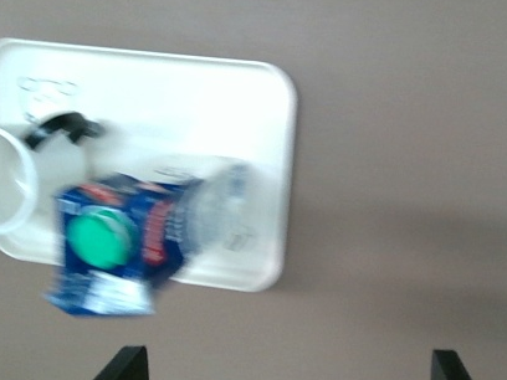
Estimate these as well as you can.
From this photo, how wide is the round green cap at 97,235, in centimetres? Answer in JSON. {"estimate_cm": 3.5}
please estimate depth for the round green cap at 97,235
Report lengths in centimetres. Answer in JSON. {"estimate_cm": 27.2}
